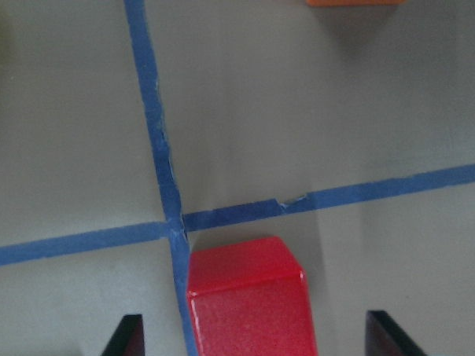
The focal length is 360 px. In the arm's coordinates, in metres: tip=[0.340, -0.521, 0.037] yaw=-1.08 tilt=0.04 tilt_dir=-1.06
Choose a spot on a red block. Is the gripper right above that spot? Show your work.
Red block: pixel (248, 296)
Spot straight below the gripper: (252, 322)
Offset right in the image ≈ -0.002 m
Offset up in the image ≈ 0.016 m
Image right, in the arm's axes = (cos(yaw), sin(yaw)) = (cos(-1.08), sin(-1.08)) = (0.471, -0.882)
Image up, in the arm's axes = (-sin(yaw), cos(yaw)) = (0.882, 0.471)
Move = offset right × image right + offset up × image up = -0.002 × (0.471, -0.882) + 0.016 × (0.882, 0.471) = (0.013, 0.009) m
Goal = tip + move = (0.340, -0.521) + (0.013, 0.009) = (0.353, -0.512) m
Length of the move = √(0.013² + 0.009²) = 0.016 m
Lined up (within 0.02 m)? 0.016 < 0.02, so yes
